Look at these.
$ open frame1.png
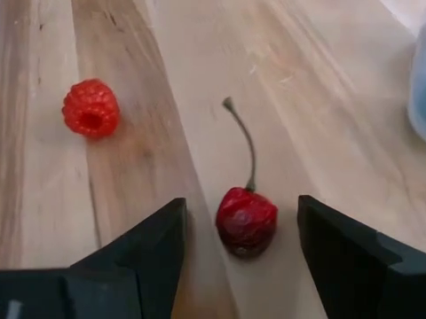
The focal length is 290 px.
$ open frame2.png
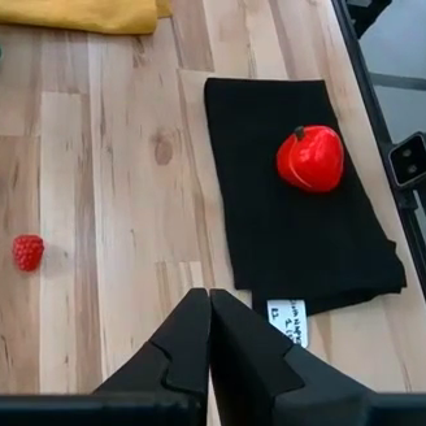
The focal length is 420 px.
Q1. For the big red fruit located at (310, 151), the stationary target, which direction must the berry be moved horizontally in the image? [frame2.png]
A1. right

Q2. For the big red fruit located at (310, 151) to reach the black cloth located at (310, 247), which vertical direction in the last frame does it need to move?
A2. down

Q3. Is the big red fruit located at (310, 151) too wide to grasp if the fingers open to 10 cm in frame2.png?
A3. no

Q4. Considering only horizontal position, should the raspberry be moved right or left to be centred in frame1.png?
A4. right

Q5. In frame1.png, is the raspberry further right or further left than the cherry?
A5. left

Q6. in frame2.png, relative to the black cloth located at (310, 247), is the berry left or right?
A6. left

